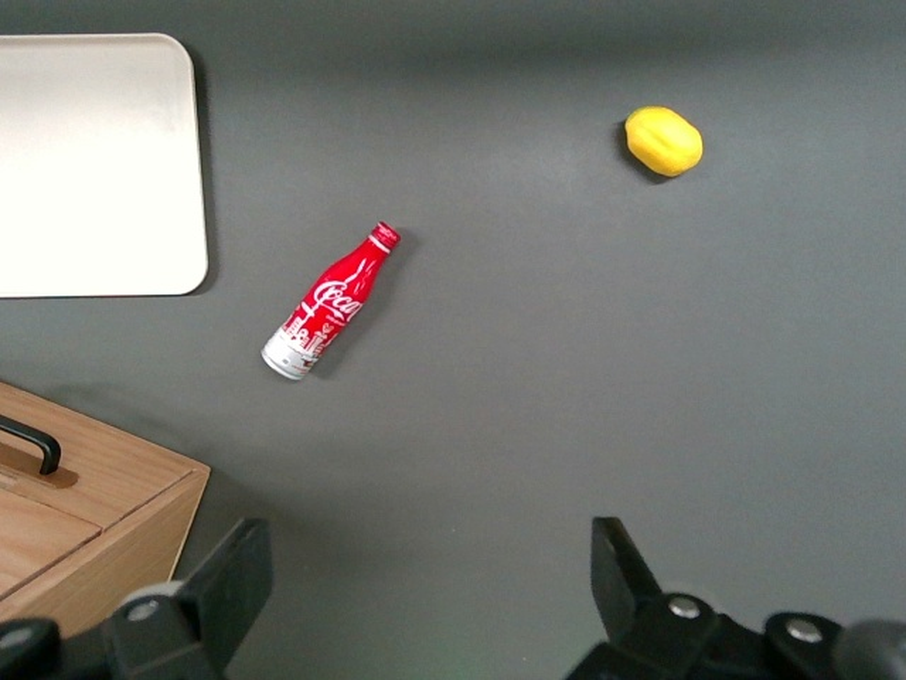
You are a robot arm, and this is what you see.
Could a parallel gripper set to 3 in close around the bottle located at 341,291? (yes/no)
Yes.

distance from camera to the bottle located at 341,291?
About 21.6 in.

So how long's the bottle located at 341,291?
About 7.5 in.

